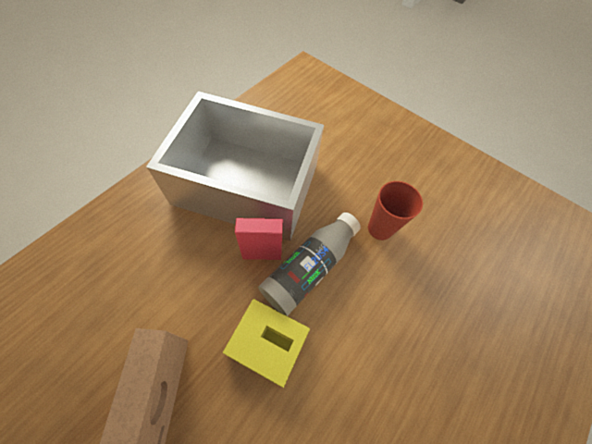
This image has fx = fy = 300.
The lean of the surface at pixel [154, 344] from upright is 90°.
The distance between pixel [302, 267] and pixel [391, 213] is 15.1cm.
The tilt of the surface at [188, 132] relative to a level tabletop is 90°.
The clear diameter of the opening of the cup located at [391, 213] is 4.8cm.
